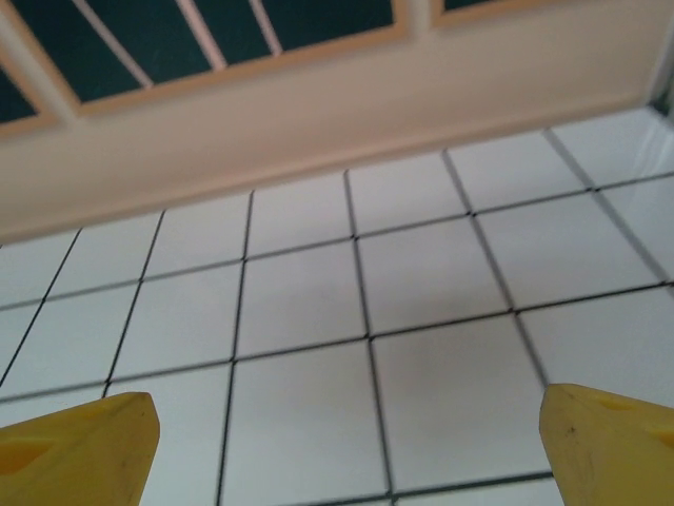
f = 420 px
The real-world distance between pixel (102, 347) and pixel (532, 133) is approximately four hundred thirty-five millimetres.
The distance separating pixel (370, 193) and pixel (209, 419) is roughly two hundred thirty-seven millimetres.
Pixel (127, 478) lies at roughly eighty-three millimetres from the camera.
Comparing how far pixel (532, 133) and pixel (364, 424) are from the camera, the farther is pixel (532, 133).
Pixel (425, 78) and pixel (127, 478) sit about four hundred four millimetres from each other.
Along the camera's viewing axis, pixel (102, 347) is three hundred thirty-six millimetres out.
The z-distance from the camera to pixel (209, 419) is two hundred seventy-five millimetres.
